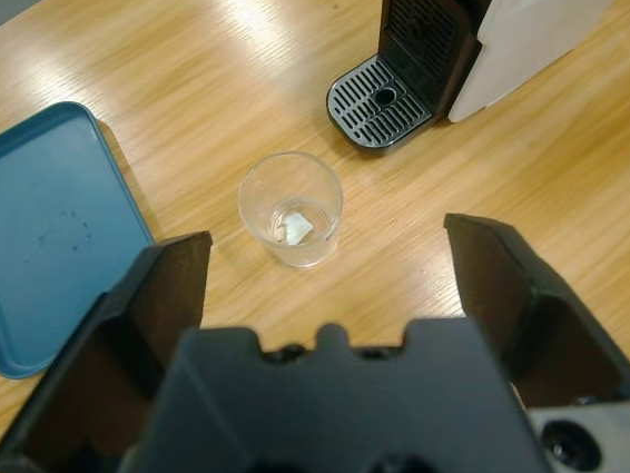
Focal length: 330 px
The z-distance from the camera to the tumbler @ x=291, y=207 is 313 millimetres.
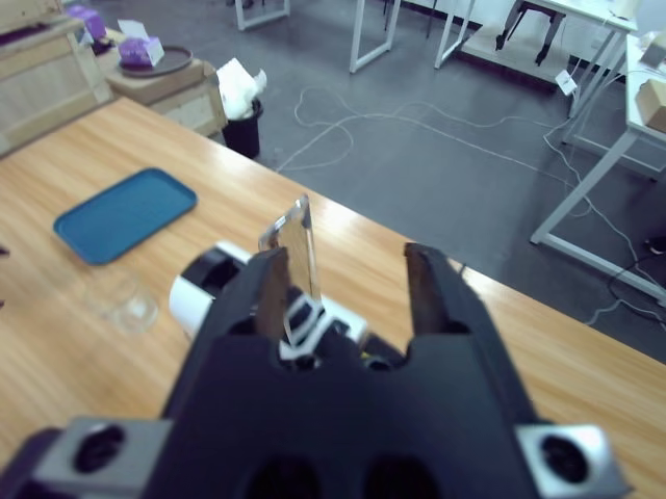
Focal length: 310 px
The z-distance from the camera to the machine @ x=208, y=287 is 312 millimetres.
